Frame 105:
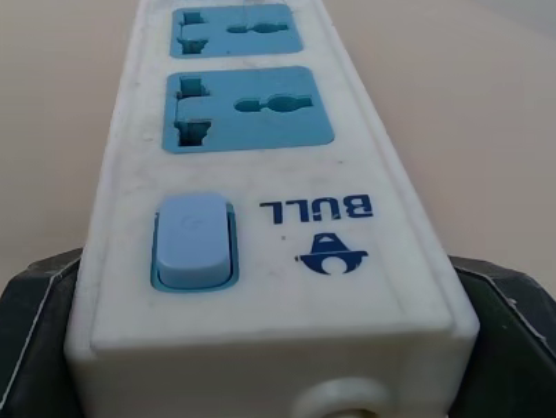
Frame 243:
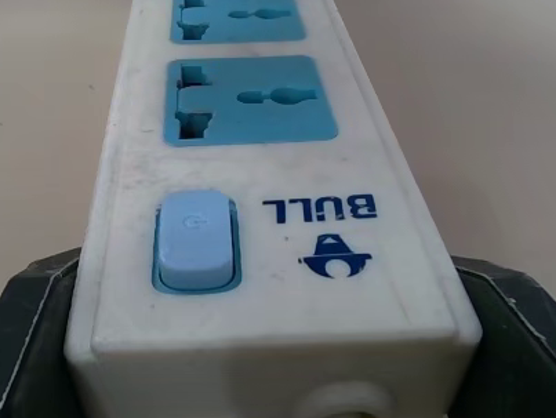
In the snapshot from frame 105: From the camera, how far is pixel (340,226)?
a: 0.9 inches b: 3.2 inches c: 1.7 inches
b
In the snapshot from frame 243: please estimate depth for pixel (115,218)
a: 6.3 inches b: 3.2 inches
b
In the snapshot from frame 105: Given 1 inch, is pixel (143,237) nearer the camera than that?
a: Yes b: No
b
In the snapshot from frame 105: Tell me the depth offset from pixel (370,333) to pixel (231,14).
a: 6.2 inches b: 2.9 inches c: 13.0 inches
b
